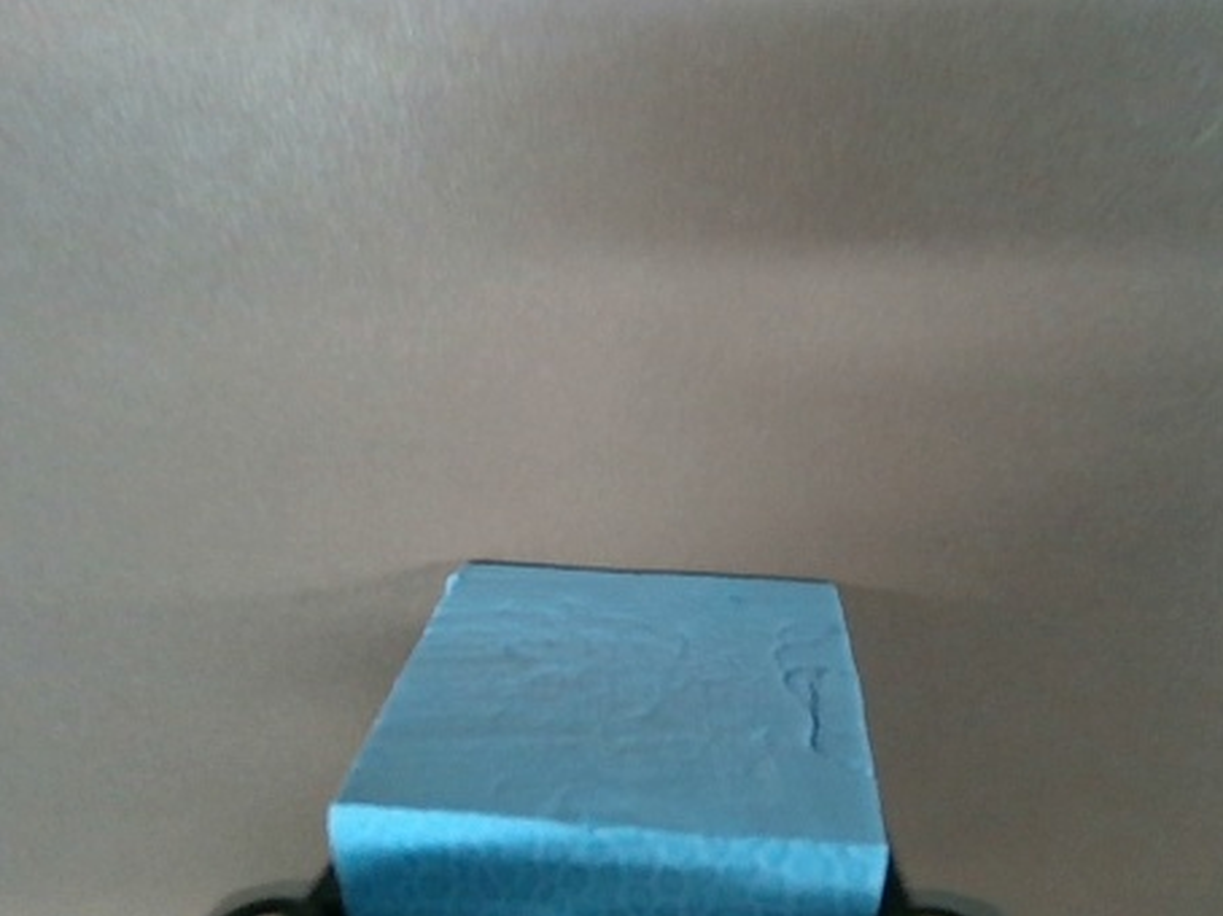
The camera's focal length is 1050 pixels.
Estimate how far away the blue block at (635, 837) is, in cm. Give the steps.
Physical size ≈ 6.0 cm
Endpoints: (332, 837), (884, 837)
Apparent size = 884 - 332 = 552 px
Distance from the camera = focal length · physical size / apparent size = 1050 · 6.0 / 552 = 11.4 cm
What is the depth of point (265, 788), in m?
0.178
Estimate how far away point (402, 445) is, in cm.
15.6
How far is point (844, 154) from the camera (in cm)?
14.0
